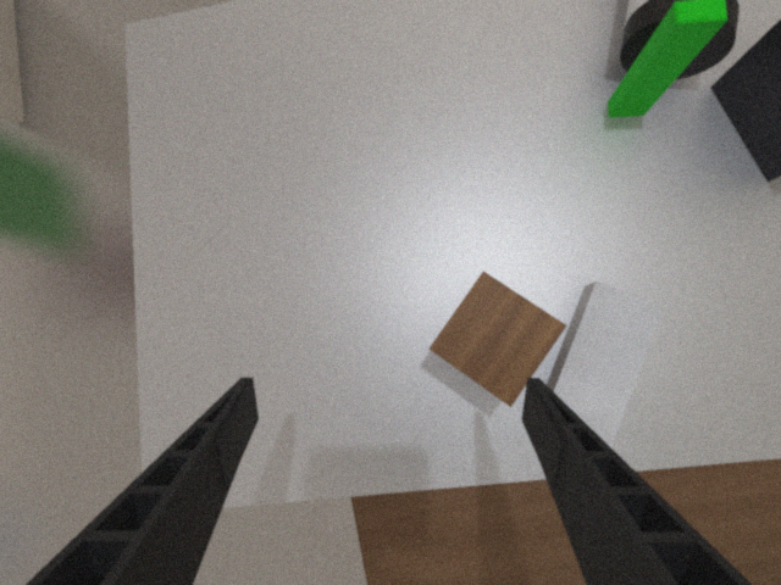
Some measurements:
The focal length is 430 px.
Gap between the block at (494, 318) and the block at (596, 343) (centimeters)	1.2 cm
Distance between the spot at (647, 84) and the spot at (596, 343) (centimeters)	13.6 cm
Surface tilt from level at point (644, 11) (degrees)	59°
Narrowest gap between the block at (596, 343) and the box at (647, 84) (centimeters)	10.2 cm
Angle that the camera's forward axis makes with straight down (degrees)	10°
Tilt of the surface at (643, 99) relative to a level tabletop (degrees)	90°
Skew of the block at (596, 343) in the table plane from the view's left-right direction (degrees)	67°
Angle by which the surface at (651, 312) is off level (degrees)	0°
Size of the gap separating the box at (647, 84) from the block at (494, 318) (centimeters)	12.6 cm
